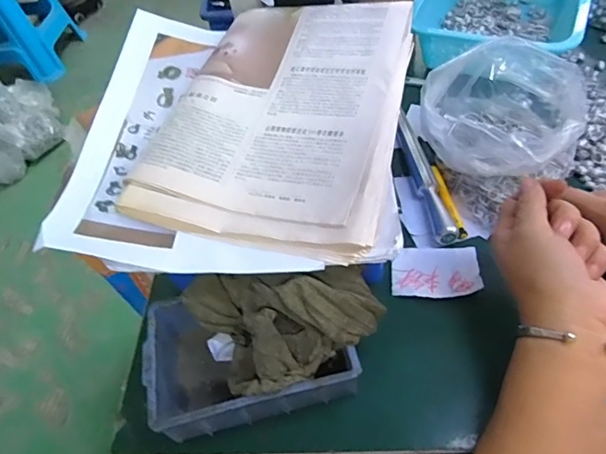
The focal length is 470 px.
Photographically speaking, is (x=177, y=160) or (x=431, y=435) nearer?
(x=431, y=435)

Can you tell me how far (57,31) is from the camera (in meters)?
2.09

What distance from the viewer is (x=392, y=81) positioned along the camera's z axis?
0.40 m

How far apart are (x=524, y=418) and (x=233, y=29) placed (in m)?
0.44

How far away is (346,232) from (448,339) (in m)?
0.13

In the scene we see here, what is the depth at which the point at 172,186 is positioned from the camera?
0.37 metres

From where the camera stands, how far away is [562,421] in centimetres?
28.2

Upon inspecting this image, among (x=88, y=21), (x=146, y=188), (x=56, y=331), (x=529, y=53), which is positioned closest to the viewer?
(x=146, y=188)

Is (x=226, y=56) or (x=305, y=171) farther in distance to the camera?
(x=226, y=56)

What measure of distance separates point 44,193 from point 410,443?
61.37 inches

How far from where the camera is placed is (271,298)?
0.34m

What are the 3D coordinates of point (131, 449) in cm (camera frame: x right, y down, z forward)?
(-12.9, 16.7, 36.6)

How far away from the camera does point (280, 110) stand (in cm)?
41.7

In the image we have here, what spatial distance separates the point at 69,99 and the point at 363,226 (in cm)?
205.4

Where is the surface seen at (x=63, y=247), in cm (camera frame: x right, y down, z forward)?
(-16.8, 1.3, 33.1)

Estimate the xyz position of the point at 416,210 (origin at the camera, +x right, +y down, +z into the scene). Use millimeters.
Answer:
(112, -17, 456)

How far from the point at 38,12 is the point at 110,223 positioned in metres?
2.25

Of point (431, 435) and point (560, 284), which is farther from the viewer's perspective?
point (431, 435)

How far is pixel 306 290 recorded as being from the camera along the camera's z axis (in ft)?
1.10

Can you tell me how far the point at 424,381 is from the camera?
36.5 cm

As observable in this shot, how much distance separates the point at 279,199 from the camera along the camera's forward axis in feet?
1.19

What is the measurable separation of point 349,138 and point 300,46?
5.25 inches

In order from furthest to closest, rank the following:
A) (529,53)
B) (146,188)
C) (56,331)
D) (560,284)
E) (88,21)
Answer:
(88,21) > (56,331) > (529,53) > (146,188) > (560,284)
